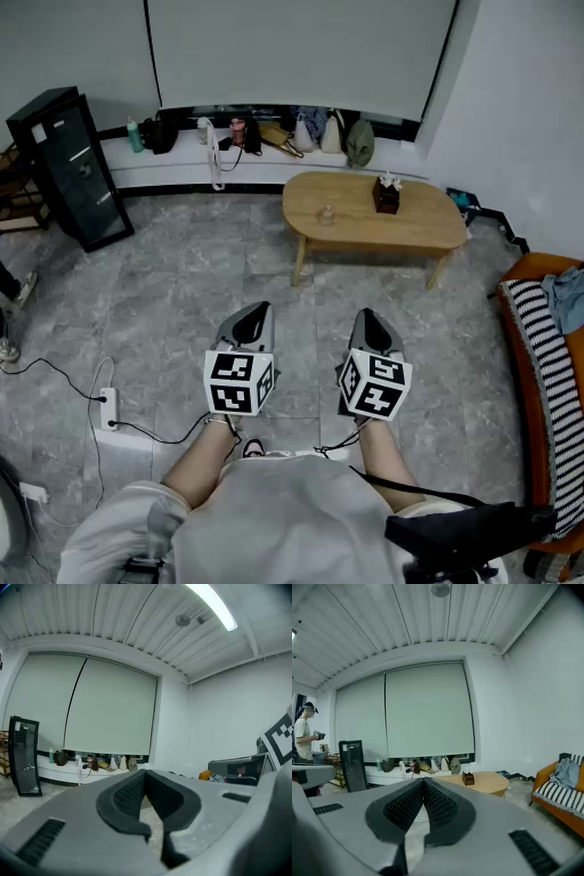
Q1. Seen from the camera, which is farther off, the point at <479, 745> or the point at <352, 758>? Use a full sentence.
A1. From the camera's viewpoint, the farther of the point at <479, 745> and the point at <352, 758> is the point at <479, 745>.

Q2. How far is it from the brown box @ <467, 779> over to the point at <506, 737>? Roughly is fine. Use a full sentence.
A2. From the brown box @ <467, 779> to the point at <506, 737> it is 1.2 m.

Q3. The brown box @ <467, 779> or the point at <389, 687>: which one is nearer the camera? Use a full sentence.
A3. Looking at the brown box @ <467, 779> and the point at <389, 687>, the camera sits closer to the brown box @ <467, 779>.

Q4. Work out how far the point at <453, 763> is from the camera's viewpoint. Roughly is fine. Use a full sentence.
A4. From where the picture was taken, the point at <453, 763> is about 1.5 m away.

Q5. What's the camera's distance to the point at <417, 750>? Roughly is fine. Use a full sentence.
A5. The z-distance from the camera to the point at <417, 750> is 1.7 m.

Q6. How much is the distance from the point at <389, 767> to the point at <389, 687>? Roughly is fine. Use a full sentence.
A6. The direct distance between the point at <389, 767> and the point at <389, 687> works out to 1.7 m.

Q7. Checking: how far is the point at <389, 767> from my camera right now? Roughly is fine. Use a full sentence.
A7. The distance between the lens and the point at <389, 767> is 1.6 m.

